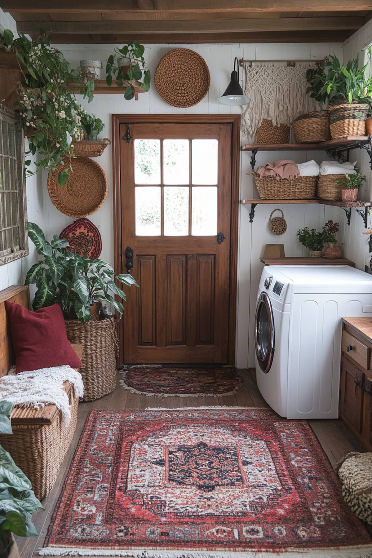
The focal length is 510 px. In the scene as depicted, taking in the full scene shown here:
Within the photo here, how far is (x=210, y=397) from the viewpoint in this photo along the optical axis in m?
3.57

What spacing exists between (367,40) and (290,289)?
1.78 metres

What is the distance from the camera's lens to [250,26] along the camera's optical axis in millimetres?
3449

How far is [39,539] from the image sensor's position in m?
2.12

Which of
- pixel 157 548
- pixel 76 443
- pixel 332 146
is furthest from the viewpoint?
pixel 332 146

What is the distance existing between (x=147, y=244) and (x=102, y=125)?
3.15ft

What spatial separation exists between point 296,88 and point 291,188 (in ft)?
2.59

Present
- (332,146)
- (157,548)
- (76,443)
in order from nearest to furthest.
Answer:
1. (157,548)
2. (76,443)
3. (332,146)

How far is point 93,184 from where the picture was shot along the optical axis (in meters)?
3.86

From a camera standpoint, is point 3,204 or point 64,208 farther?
point 64,208

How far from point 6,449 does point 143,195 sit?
2285 mm

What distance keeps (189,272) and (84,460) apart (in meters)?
1.82

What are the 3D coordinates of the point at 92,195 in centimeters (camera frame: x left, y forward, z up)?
(72, 386, 64)

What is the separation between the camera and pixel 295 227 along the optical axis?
13.2 ft

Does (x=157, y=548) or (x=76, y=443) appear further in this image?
(x=76, y=443)

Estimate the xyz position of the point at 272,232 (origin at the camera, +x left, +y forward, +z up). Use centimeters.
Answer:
(-69, 402, 36)

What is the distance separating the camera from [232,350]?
4.17 meters

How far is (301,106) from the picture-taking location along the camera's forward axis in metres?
3.85

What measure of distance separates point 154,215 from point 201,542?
8.29 ft

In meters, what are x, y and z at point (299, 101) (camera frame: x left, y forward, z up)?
(-0.86, 3.85, 1.35)

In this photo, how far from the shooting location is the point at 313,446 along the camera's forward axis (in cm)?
286

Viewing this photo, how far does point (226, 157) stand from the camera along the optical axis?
13.0 feet

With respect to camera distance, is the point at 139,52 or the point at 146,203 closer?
the point at 139,52
